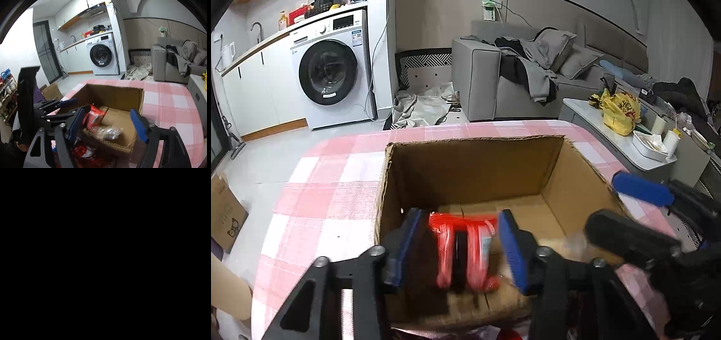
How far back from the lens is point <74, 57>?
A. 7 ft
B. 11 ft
A. 7 ft
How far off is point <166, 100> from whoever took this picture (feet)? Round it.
1 ft
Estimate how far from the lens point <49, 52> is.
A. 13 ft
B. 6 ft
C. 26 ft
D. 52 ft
B. 6 ft
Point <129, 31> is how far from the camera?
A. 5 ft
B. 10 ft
A. 5 ft
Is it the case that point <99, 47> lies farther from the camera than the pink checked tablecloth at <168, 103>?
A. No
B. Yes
B. Yes
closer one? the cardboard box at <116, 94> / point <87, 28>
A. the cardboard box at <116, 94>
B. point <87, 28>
A. the cardboard box at <116, 94>
